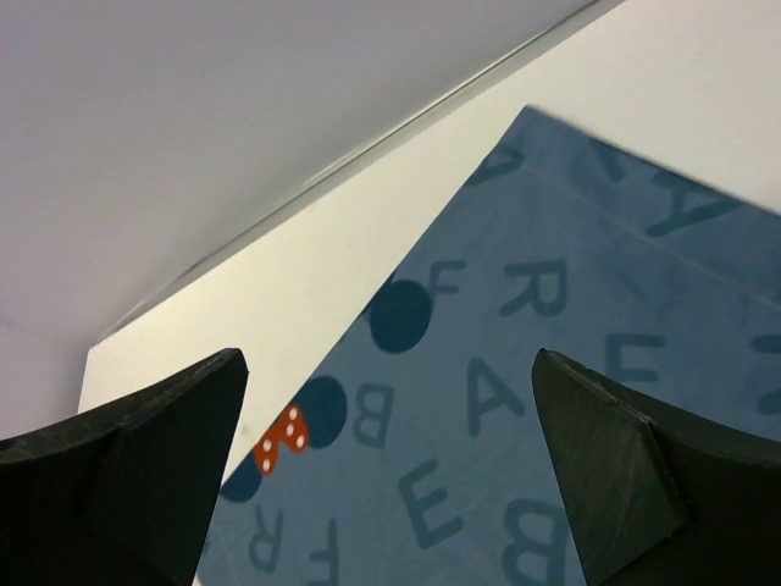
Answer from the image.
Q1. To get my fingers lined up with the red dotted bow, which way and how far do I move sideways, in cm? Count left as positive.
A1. 10.3

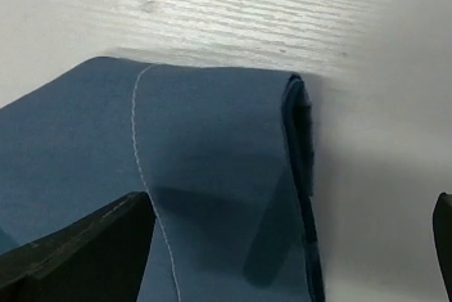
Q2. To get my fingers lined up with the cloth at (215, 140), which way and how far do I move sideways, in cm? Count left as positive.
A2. 2.4

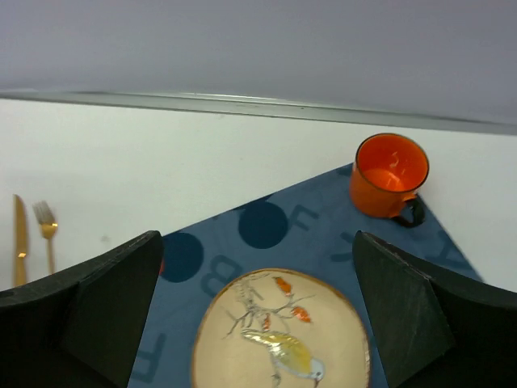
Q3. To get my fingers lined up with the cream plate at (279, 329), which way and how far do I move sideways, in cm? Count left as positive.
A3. -2.8

